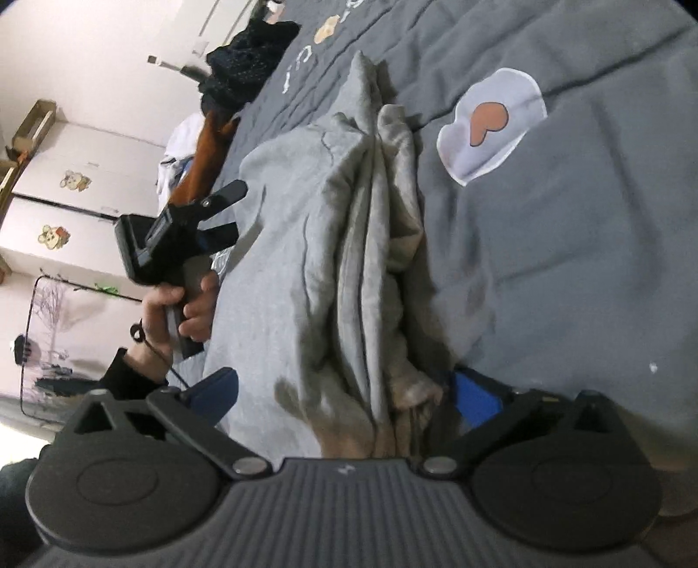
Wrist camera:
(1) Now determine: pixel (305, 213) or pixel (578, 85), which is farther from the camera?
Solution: pixel (305, 213)
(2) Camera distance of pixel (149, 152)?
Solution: 207.4 cm
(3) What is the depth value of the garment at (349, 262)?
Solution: 14.6 cm
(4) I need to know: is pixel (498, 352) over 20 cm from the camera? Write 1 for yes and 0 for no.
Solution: 0
